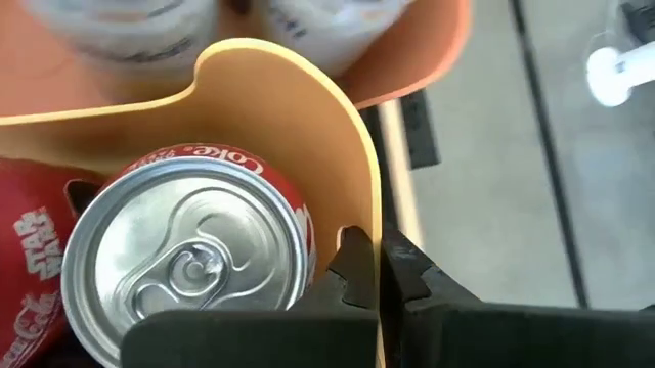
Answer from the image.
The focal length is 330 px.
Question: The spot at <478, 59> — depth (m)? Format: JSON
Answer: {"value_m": 1.40}

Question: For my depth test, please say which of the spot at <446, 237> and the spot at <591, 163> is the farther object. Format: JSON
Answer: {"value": "spot at <591, 163>"}

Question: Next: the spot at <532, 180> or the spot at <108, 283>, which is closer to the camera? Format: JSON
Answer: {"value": "spot at <108, 283>"}

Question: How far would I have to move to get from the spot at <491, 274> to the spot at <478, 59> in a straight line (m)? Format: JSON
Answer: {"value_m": 0.89}

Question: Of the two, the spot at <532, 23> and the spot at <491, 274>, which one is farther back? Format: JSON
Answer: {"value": "spot at <532, 23>"}

